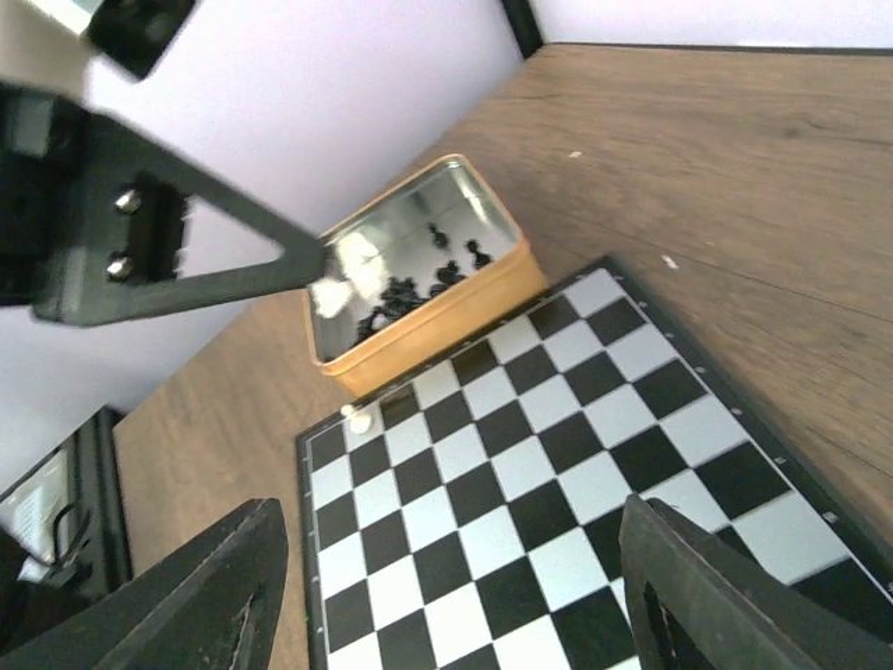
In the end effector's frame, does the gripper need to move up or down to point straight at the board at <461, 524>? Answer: down
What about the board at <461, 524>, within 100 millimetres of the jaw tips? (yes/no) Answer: no
